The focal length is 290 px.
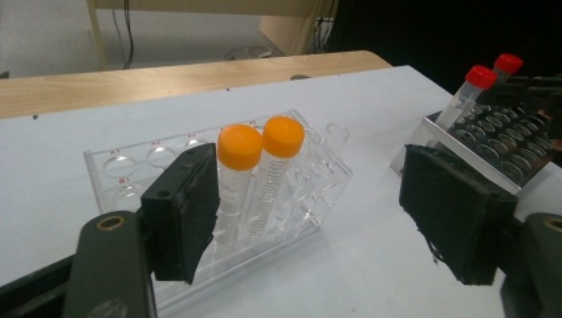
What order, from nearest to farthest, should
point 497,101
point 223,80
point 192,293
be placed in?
point 192,293 < point 497,101 < point 223,80

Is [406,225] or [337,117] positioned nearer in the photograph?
[406,225]

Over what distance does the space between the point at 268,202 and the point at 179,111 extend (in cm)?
19.6

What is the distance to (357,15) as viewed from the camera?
4.469 ft

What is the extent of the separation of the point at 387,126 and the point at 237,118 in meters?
0.208

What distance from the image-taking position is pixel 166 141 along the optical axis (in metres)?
0.190

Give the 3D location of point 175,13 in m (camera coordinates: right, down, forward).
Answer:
(-0.800, -1.106, 2.177)

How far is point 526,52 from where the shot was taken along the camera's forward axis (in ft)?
2.779

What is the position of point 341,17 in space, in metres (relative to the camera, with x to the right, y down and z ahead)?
(0.305, -0.712, 1.444)

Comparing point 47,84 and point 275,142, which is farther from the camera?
point 47,84

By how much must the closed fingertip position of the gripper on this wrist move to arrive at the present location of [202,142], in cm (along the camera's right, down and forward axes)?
(-6.5, -1.4, 8.9)

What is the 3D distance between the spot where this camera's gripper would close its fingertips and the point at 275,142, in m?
0.033

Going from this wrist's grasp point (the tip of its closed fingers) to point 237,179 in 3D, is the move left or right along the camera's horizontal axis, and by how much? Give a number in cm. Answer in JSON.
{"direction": "left", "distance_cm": 3.1}

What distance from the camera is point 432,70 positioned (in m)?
1.102

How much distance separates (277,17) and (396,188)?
2.036 meters

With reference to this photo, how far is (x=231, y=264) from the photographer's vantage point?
214 mm

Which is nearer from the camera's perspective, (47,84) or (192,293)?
(192,293)

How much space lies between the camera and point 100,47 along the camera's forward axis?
4.438 feet

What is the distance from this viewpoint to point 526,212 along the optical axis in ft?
1.105

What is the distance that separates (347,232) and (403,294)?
0.064 meters

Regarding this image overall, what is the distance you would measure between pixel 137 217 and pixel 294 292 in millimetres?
172

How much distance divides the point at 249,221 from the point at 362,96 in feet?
1.102

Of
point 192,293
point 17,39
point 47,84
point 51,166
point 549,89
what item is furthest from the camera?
point 17,39

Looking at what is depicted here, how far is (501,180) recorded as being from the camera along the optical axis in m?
0.248

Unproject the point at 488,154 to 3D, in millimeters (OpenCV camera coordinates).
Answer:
(193, -4, 265)

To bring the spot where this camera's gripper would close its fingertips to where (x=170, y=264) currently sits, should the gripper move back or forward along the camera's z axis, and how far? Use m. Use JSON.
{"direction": "back", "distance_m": 0.042}

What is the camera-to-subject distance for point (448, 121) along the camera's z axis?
10.98 inches
